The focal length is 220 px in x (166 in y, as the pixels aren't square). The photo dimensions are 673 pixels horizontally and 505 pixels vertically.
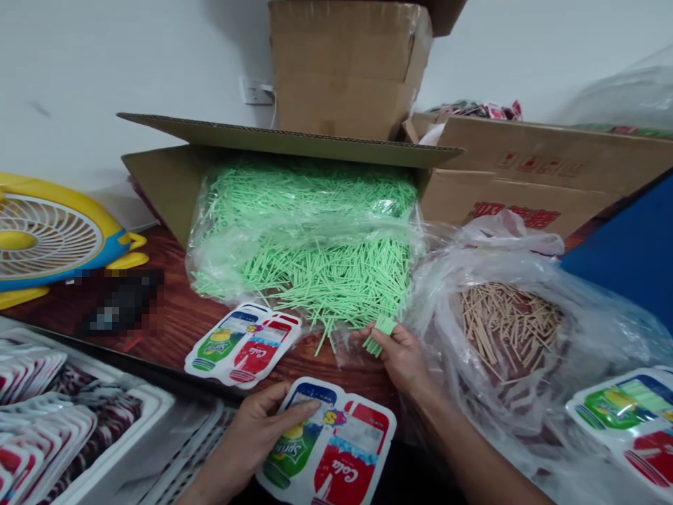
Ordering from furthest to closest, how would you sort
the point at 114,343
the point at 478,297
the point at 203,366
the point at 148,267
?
the point at 148,267, the point at 478,297, the point at 114,343, the point at 203,366

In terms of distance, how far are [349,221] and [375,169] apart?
215 millimetres

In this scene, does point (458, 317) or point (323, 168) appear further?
point (323, 168)

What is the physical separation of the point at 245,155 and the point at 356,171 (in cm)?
28.7

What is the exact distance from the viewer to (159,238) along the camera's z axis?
2.100ft

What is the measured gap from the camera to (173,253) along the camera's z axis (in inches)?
23.11

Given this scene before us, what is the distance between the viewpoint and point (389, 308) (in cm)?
43.8

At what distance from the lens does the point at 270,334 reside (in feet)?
1.24

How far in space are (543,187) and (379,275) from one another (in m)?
0.53

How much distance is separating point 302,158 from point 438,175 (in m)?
0.35

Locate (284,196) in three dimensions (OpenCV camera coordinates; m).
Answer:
(-0.117, -0.170, 0.517)

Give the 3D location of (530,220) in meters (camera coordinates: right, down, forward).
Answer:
(0.566, -0.126, 0.608)

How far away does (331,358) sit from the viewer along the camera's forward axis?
36.7 centimetres

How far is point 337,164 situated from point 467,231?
388 millimetres

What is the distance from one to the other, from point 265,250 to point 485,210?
2.024ft

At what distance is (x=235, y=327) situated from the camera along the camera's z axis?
15.27 inches

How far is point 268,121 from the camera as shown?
0.87m

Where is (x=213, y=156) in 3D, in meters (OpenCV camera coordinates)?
(-0.277, -0.291, 0.523)

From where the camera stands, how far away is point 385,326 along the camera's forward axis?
1.097 feet

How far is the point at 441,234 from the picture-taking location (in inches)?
18.32

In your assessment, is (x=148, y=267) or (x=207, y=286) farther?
(x=148, y=267)

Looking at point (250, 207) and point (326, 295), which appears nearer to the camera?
point (326, 295)

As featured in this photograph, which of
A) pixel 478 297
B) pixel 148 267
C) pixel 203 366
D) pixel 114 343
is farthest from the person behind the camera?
pixel 148 267
